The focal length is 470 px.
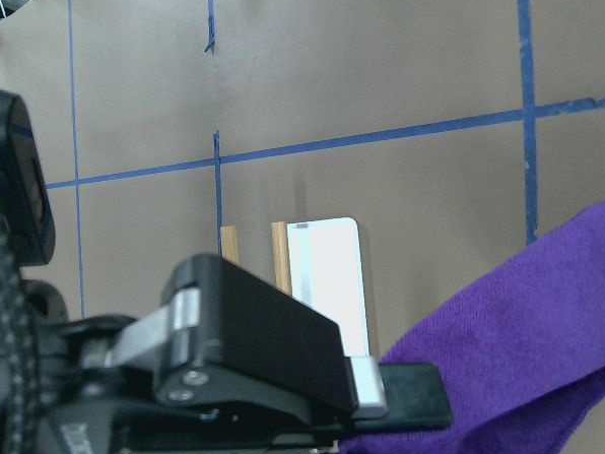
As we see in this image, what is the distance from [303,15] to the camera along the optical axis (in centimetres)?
55.3

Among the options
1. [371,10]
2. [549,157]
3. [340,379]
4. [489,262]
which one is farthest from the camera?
[371,10]

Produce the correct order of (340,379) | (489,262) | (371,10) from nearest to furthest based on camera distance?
1. (340,379)
2. (489,262)
3. (371,10)

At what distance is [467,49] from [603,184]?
0.17 metres

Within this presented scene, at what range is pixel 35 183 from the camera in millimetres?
167

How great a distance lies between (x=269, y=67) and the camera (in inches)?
23.23

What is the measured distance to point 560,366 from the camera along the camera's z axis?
19.4 centimetres

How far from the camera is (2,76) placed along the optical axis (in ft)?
3.69

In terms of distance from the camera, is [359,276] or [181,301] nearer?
[181,301]

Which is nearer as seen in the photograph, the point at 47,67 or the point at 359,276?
the point at 359,276

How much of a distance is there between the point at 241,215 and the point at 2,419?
51.4 centimetres

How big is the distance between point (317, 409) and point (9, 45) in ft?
4.17

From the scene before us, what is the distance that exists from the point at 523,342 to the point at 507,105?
28.6 cm

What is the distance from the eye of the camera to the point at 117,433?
0.432 feet

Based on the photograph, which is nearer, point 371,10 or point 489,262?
point 489,262

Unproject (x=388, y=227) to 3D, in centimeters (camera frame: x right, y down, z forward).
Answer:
(9.0, 0.0, 49.4)

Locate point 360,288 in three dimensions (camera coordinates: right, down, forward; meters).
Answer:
(0.064, 0.068, 0.516)

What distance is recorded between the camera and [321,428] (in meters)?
0.14

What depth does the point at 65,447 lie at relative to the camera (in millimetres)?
134

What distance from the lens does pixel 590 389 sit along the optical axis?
21.4cm

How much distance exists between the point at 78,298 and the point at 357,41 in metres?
0.74

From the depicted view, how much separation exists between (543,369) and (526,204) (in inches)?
9.88

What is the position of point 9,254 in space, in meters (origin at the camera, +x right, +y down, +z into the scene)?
(-0.071, 0.007, 0.113)
